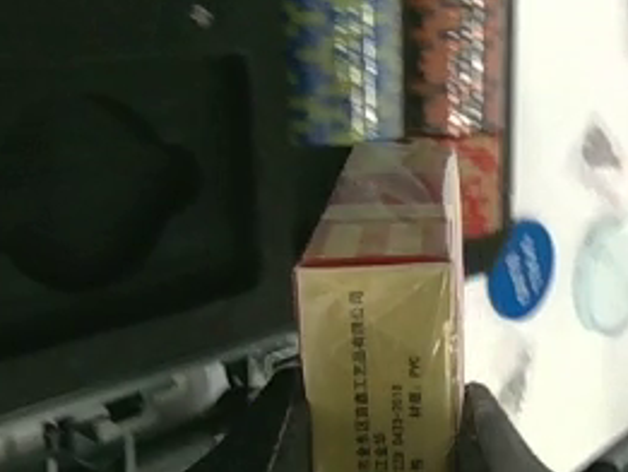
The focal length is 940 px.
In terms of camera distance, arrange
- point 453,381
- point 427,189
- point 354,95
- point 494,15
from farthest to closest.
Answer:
1. point 494,15
2. point 354,95
3. point 427,189
4. point 453,381

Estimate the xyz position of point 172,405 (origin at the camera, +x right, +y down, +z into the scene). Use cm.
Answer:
(-4.5, 5.5, 30.4)

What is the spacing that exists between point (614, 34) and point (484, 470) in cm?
41.3

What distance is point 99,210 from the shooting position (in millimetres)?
254

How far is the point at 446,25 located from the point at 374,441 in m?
0.20

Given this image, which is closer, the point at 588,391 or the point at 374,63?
the point at 374,63

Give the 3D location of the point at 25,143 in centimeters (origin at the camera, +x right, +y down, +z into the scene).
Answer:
(-7.0, -2.2, 23.5)

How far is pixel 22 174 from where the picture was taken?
0.778ft

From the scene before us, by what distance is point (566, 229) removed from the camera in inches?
18.50

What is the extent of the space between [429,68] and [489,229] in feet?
0.19

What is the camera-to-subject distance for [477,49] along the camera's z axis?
299 millimetres

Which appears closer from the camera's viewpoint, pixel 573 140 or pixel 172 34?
pixel 172 34

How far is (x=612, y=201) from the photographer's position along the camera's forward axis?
0.49 meters

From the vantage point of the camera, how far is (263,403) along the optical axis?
129 millimetres

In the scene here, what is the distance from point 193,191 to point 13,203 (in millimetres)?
51

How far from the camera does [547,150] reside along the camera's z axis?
17.63 inches

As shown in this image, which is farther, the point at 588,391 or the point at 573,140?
the point at 588,391

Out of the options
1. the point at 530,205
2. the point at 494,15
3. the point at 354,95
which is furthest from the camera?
the point at 530,205

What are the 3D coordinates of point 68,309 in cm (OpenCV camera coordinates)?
(-6.2, 1.9, 24.4)

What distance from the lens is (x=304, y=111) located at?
0.27 metres

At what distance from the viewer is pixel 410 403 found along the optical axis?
0.400 feet

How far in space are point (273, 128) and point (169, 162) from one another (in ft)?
0.10

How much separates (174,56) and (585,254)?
30.4 cm
